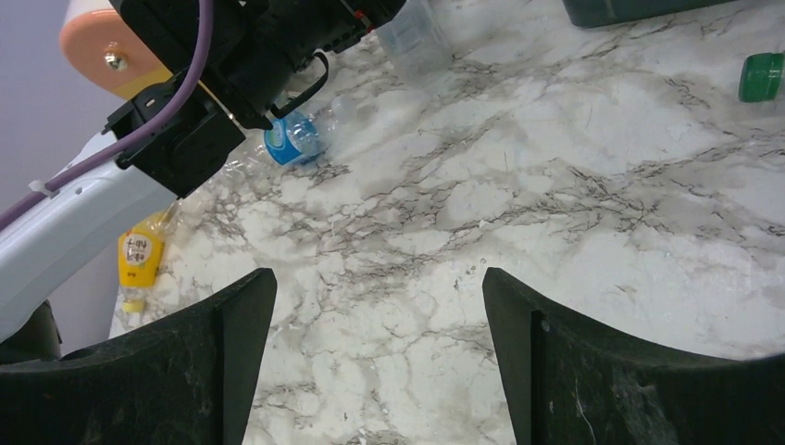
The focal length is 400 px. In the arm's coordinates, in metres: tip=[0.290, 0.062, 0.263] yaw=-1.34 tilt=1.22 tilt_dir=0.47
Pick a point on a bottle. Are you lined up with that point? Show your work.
Bottle: pixel (761, 71)
Going straight down, the gripper lands at: (541, 307)
Gap right in the image ≈ 0.169 m
Gap up in the image ≈ 0.144 m
Image right, in the arm's axes = (cos(yaw), sin(yaw)) = (cos(-1.34), sin(-1.34)) = (0.229, -0.973)
Image up, in the arm's axes = (-sin(yaw), cos(yaw)) = (0.973, 0.229)
Move = gap right × image right + gap up × image up = 0.169 × (0.229, -0.973) + 0.144 × (0.973, 0.229) = (0.179, -0.131) m
New position = tip + move = (0.290, 0.062) + (0.179, -0.131) = (0.469, -0.069) m
Distance to move = √(0.179² + (-0.131)²) = 0.222 m
Lined up (within 0.02 m)? 0.222 ≥ 0.02, so no
